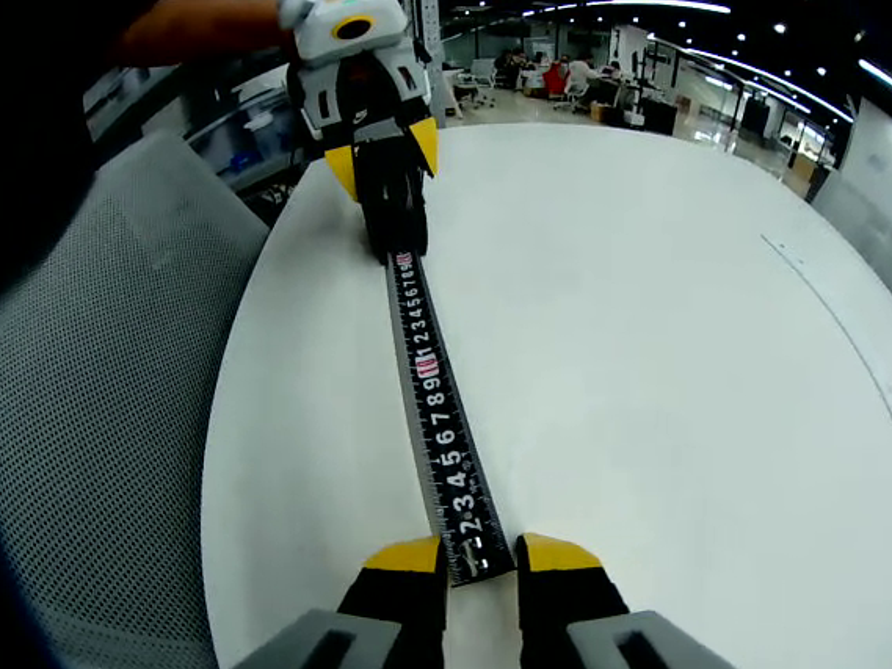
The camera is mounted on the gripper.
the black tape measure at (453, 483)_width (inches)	1
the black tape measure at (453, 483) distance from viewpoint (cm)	13
